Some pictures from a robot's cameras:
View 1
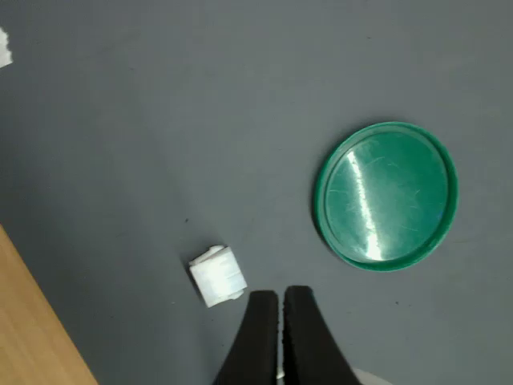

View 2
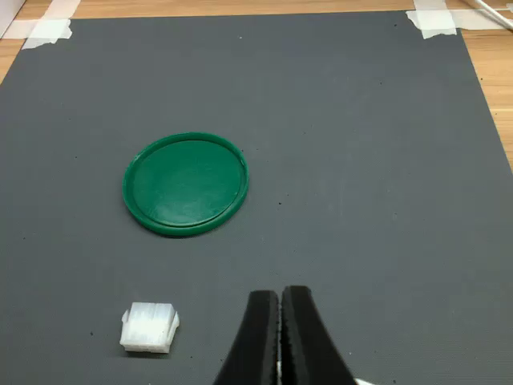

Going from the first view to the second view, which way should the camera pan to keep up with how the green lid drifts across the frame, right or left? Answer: left
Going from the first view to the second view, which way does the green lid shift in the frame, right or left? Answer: left
